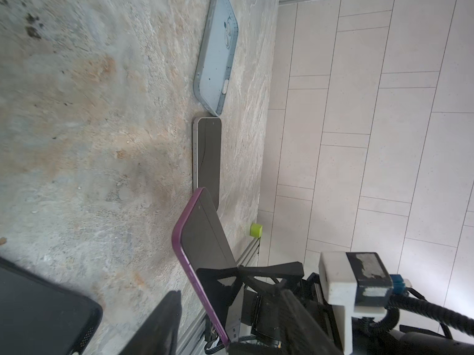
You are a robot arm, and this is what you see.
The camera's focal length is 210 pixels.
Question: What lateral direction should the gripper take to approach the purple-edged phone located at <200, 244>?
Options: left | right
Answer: left

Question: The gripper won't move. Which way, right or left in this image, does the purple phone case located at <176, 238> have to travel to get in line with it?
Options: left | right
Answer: right

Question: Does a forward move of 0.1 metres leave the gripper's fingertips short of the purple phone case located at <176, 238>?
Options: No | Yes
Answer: No

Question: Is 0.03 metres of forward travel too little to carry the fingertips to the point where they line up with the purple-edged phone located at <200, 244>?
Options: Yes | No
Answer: Yes

